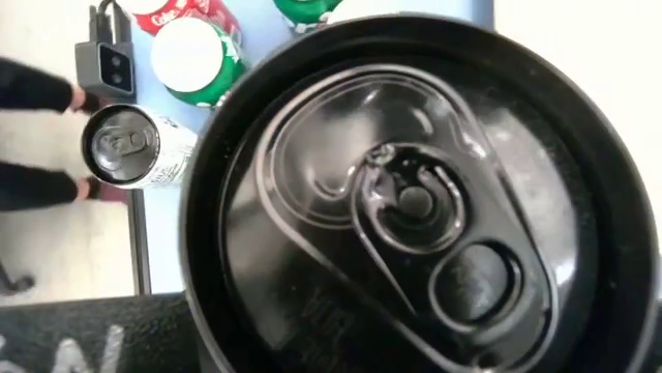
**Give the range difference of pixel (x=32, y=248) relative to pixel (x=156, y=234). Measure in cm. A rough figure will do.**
Estimated 88 centimetres.

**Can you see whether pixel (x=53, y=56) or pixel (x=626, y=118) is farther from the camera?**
Pixel (x=53, y=56), it's more distant.

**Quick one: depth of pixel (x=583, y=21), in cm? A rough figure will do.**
Close to 30 centimetres.

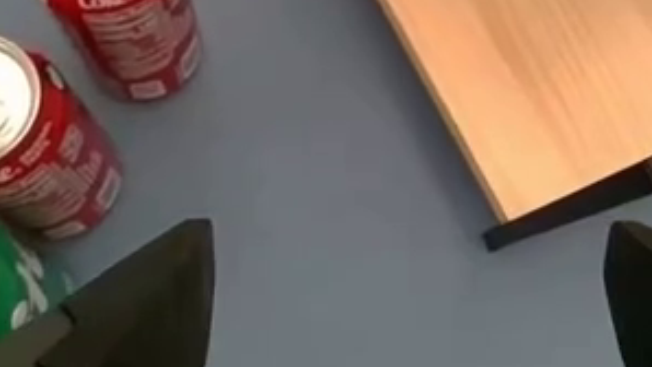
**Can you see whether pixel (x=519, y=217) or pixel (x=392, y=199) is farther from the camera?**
Pixel (x=392, y=199), it's more distant.

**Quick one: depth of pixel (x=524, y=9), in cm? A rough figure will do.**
Close to 38 centimetres.

